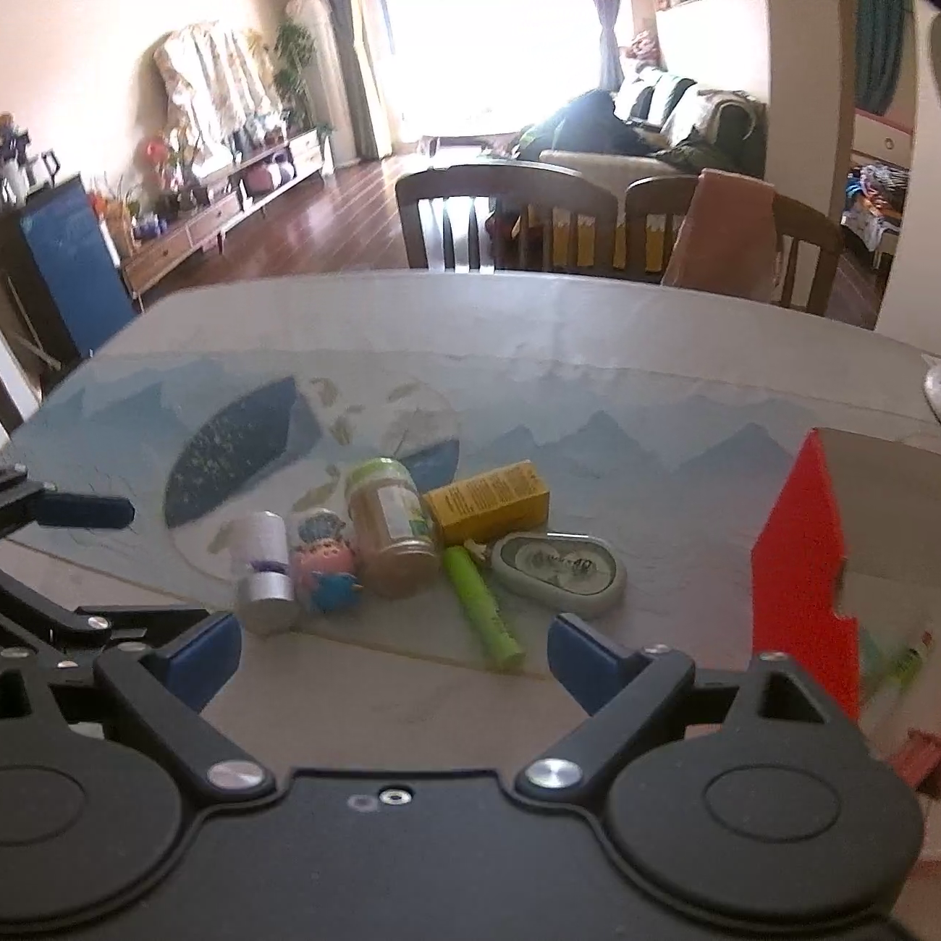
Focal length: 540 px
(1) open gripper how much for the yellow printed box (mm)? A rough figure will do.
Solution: ~40 mm
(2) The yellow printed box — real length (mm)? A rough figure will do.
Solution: ~71 mm
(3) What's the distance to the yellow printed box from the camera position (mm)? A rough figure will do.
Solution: ~314 mm
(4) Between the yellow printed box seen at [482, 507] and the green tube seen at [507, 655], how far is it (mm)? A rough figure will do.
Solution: ~90 mm
